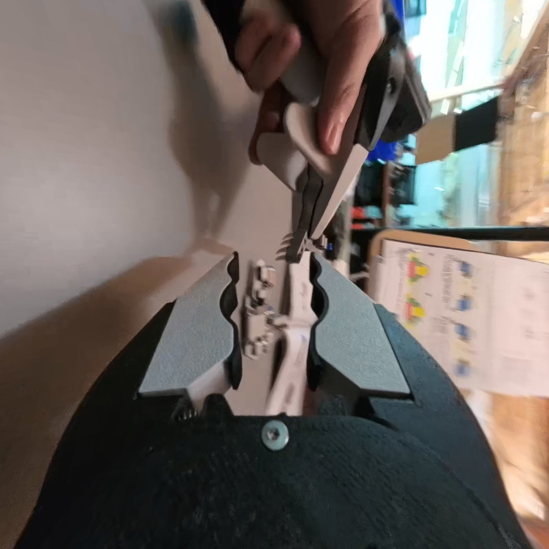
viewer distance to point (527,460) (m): 4.13
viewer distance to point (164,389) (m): 0.06
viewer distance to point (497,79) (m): 4.90
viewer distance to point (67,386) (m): 0.11
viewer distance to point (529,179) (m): 4.66
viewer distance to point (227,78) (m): 0.19
